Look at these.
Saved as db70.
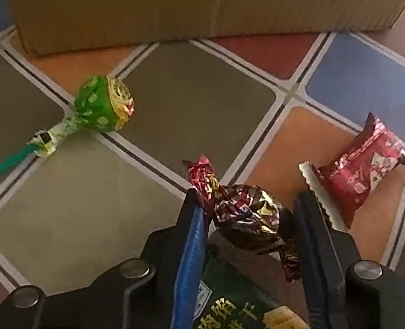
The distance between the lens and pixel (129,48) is 18.5 centimeters.
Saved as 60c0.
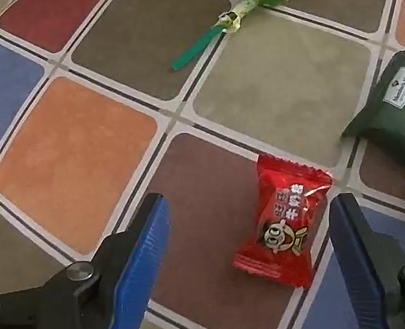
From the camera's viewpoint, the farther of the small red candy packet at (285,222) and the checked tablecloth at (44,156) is the checked tablecloth.
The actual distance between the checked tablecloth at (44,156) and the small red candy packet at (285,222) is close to 11.2 centimeters.
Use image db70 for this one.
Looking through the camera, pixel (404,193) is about 15.7 centimeters away.
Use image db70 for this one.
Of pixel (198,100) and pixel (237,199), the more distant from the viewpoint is pixel (198,100).
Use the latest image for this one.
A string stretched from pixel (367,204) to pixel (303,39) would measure 8.3 centimeters.
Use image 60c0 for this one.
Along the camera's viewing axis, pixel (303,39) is 16.3 centimeters out.
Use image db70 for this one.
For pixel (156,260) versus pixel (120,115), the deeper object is pixel (120,115).
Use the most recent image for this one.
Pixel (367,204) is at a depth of 13.3 centimeters.
